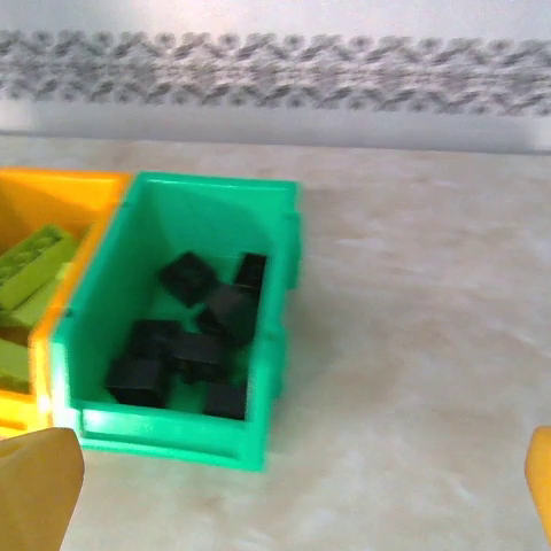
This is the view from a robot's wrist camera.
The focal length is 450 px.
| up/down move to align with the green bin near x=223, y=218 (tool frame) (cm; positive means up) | -3 |
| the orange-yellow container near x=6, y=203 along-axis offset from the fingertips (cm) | 27 |
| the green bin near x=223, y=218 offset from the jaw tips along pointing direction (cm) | 25 |
